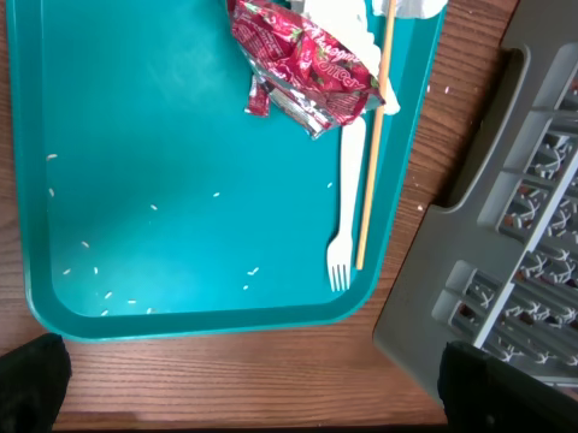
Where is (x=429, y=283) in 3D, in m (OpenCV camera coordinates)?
(0.134, 0.065, 0.389)

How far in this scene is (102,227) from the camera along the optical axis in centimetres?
28.2

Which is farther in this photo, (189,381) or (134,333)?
(189,381)

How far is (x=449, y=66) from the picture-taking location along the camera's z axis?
14.03 inches

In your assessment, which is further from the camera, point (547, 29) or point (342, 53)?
point (547, 29)

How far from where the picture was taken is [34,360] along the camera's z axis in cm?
7.7

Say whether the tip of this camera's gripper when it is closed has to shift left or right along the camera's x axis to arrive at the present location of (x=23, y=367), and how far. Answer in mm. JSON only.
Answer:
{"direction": "left", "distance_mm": 44}

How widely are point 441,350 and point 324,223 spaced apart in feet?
0.515

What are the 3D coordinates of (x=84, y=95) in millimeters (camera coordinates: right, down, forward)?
(-136, -81, 249)

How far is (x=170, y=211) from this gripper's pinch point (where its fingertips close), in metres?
0.223

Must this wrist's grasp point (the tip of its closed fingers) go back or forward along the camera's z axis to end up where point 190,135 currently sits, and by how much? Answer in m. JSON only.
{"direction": "forward", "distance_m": 0.190}

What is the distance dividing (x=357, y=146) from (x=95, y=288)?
0.793 feet

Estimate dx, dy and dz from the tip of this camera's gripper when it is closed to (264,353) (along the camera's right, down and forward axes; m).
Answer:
(-0.016, 0.103, 0.295)

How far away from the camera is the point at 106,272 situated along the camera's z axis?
0.966 ft

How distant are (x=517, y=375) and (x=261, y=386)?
0.365m

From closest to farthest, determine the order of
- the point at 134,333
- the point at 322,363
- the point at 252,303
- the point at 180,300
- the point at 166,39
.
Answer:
the point at 166,39 < the point at 134,333 < the point at 180,300 < the point at 252,303 < the point at 322,363

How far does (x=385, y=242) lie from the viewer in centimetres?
37.4

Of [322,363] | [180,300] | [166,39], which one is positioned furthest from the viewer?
[322,363]

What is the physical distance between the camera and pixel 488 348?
1.282 ft

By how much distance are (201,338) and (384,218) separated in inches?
7.94

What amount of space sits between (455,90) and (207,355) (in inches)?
13.19

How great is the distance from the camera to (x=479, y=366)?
0.084 meters

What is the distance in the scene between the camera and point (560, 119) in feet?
1.046

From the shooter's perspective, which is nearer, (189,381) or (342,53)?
(342,53)

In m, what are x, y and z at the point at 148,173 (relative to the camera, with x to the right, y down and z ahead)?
(-0.104, -0.032, 0.282)

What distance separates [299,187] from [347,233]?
6.7 centimetres

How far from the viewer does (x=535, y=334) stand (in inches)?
18.61
